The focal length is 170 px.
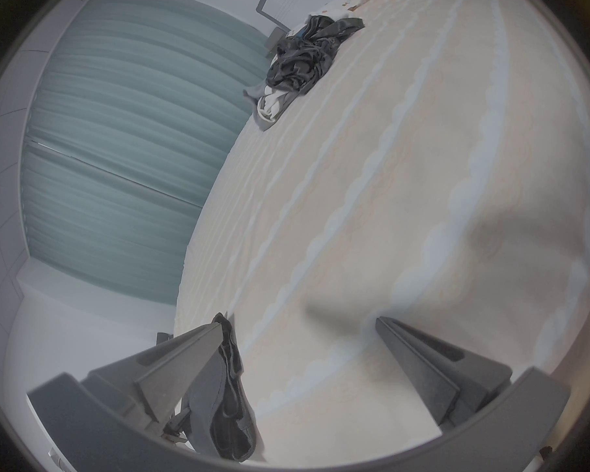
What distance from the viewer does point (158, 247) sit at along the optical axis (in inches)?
61.38

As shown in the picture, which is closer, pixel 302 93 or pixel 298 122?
pixel 298 122

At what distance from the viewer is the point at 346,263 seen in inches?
4.50

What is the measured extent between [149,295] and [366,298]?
2.76 meters

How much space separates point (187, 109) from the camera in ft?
3.48

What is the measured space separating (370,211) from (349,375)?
0.11 m

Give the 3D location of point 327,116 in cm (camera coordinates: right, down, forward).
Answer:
(4.4, -16.4, 20.2)

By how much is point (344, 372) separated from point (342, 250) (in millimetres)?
82

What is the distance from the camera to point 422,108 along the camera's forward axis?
3.69 inches

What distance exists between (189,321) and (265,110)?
69.3cm

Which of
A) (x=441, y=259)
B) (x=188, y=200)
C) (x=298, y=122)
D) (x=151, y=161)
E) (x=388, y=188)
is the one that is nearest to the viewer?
(x=441, y=259)

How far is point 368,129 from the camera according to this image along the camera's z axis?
0.446 feet

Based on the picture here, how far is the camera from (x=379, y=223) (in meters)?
0.10

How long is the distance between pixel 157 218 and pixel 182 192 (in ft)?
1.32

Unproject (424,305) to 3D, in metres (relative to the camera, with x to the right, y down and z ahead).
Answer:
(0.065, 0.034, 0.067)

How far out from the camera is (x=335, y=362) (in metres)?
0.09

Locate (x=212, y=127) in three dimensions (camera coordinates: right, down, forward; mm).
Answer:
(-716, -943, 1228)

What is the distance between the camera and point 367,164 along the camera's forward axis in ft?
0.41

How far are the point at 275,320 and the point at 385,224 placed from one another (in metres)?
0.13

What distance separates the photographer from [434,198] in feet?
0.26

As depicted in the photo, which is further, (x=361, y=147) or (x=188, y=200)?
(x=188, y=200)

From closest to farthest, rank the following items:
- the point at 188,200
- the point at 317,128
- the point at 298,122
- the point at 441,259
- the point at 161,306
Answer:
the point at 441,259, the point at 317,128, the point at 298,122, the point at 188,200, the point at 161,306

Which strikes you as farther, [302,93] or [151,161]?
[151,161]
